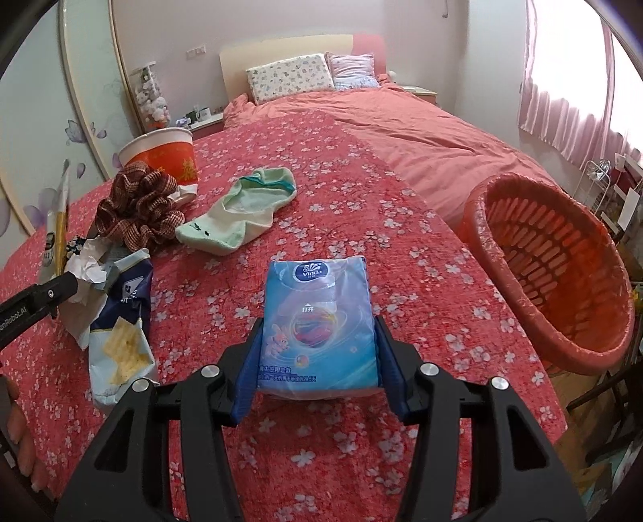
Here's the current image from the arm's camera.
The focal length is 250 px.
Question: Estimate the camera's range to the paper cup. In inches, please. A rough figure will do. Tell me briefly.
Answer: Approximately 8 in.

Question: At which pixel can you see a blue tissue pack, and how far away, in inches?
Answer: (318, 321), 4 in

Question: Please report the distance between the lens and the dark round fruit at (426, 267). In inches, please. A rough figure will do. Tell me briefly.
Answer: I don't see a dark round fruit.

Question: Give the pixel coordinates of a bed.
Answer: (429, 147)

Question: Say which is nearer to the lens: the surface at (392, 97) or the surface at (469, 349). Tell me briefly.
Answer: The surface at (469, 349) is closest.

Question: Report the point-to-point distance between the surface at (121, 279) and the surface at (506, 106). In inches, please. A rough figure will do. Tell me briefly.
Answer: Estimated: 117 in.

